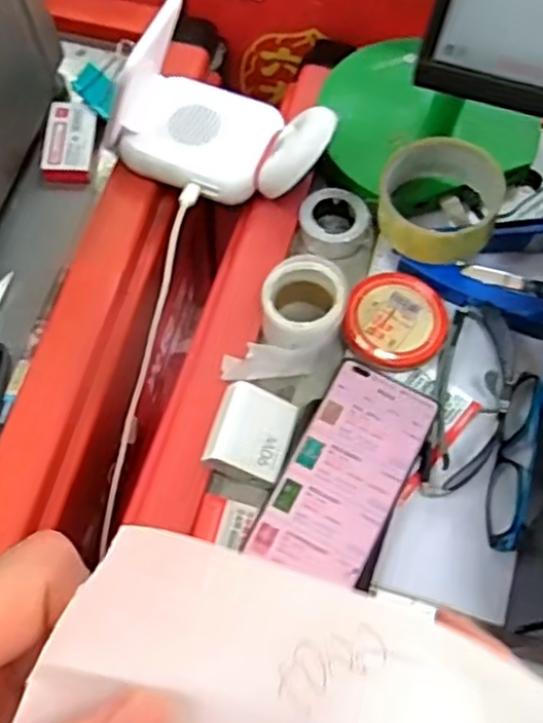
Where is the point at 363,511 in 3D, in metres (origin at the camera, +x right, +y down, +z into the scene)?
(0.058, 0.095, 0.463)

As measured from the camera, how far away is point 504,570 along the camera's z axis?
0.463m

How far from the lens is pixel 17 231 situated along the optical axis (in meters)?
0.576

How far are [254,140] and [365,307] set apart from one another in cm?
15.6

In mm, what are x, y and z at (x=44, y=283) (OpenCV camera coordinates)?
(-170, -58, 551)

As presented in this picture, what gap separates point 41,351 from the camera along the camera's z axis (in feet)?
1.704

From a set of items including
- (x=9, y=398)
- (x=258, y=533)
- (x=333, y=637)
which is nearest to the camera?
(x=333, y=637)

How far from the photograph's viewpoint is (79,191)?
590mm

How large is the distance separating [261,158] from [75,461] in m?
0.262

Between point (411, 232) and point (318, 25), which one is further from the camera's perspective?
point (318, 25)

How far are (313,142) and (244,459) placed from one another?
23.0 centimetres

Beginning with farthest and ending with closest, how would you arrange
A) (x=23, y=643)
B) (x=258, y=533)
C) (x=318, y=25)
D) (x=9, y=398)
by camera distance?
(x=318, y=25) → (x=9, y=398) → (x=258, y=533) → (x=23, y=643)

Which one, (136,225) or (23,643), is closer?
(23,643)

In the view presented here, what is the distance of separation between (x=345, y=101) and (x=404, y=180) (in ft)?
0.320

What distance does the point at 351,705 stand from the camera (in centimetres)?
17.6

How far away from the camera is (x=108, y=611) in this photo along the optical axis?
14.8 cm

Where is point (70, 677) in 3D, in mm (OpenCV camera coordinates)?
(-41, 64, 147)

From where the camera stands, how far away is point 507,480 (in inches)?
19.39

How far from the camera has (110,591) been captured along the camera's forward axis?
0.147m

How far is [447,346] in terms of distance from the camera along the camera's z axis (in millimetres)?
528

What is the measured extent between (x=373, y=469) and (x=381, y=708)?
30.1 cm

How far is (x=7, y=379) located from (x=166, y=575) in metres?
0.390

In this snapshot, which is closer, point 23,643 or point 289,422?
point 23,643
